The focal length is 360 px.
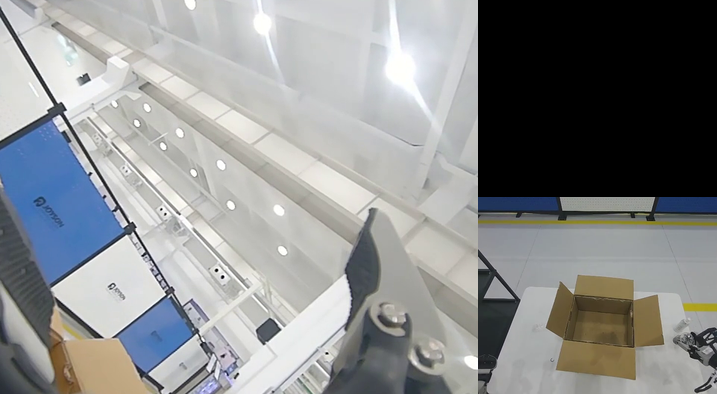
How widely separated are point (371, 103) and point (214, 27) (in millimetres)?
3761

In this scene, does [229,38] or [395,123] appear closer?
[395,123]

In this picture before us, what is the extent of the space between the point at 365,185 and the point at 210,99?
4.327m

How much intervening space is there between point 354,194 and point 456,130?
2.266 meters

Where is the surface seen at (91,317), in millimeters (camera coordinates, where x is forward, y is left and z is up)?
(3926, 1693, -1403)

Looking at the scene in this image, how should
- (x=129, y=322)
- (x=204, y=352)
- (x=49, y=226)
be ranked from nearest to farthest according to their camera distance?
1. (x=49, y=226)
2. (x=129, y=322)
3. (x=204, y=352)

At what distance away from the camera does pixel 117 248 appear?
358.3cm

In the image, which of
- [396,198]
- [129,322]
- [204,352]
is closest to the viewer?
[129,322]

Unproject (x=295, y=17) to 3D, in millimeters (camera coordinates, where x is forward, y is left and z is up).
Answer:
(6500, -1013, 3223)

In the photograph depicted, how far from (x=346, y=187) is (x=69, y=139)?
6.310 m

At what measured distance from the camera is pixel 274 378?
714.5 cm

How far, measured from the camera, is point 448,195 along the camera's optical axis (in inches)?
269.74

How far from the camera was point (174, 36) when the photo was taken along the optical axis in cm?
879.4

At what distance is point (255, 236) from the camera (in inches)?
378.41

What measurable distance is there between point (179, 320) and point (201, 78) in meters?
6.145

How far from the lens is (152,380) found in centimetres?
571.7

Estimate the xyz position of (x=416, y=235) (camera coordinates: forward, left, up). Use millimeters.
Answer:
(7227, -3342, -745)

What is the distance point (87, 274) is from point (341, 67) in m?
5.590

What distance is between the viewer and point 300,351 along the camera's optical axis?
7398mm

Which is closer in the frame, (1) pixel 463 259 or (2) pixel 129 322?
(2) pixel 129 322

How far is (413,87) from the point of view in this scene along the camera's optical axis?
5.997 metres

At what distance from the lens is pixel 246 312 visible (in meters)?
8.280

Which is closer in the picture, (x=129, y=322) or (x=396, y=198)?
(x=129, y=322)
